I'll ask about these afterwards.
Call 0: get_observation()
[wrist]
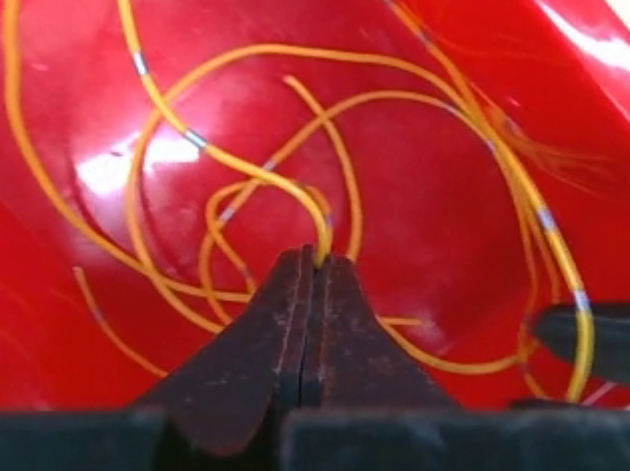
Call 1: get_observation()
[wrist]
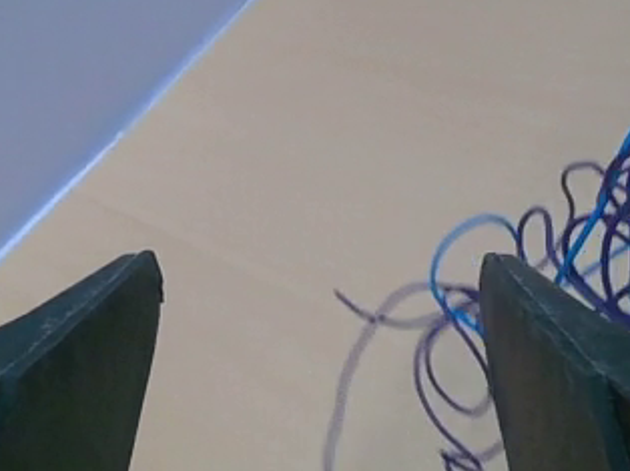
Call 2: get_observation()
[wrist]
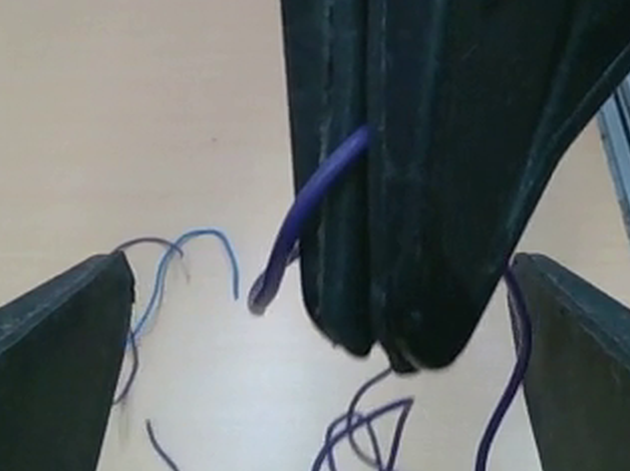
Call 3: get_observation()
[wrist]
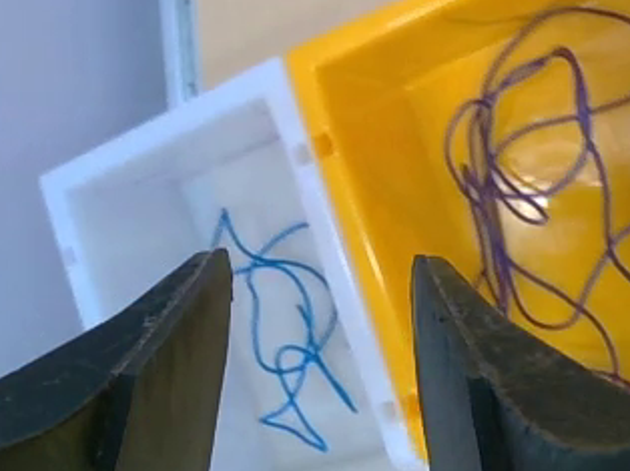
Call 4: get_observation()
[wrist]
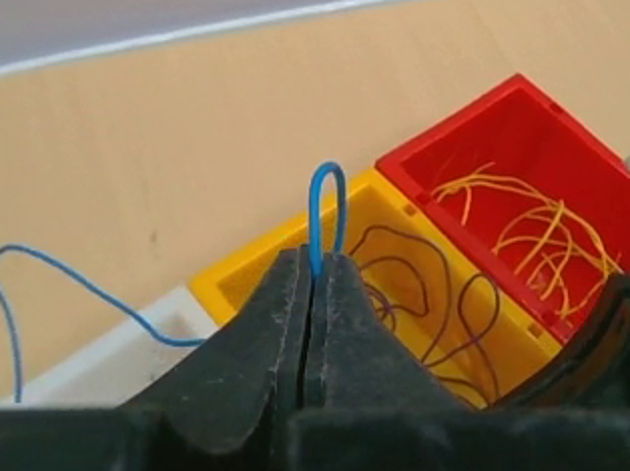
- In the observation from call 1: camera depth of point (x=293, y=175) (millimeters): 561
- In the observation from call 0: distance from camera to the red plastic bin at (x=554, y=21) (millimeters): 114
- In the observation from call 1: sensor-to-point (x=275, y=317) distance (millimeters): 486
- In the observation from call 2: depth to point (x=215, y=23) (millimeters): 580
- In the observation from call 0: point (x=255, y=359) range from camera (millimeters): 93
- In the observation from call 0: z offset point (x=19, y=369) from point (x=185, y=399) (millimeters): 69
